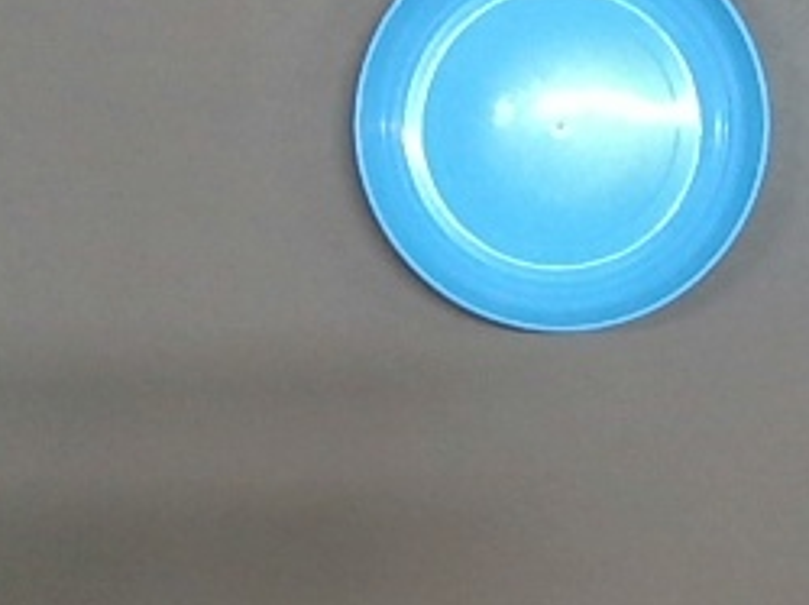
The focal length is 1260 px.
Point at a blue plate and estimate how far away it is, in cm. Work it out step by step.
Pixel: (561, 88)
Edges: (357, 124), (768, 124)
Span in pixels = 768 - 357 = 411 px
Actual span ≈ 19.6 cm
Depth = focal length * actual span / span in pixels = 1260 * 19.6 / 411 = 60.1 cm
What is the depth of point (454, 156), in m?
0.615
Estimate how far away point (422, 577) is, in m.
0.631
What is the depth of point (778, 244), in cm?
61.9
